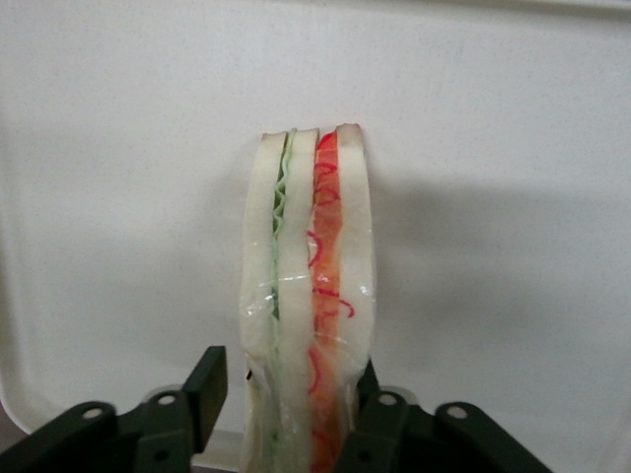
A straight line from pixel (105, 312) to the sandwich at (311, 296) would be 14.5 cm long.
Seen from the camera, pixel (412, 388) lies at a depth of 21.8 cm.
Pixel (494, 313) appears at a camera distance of 20.0 cm.
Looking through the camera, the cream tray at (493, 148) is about 17.5 cm away.
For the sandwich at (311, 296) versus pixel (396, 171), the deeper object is pixel (396, 171).
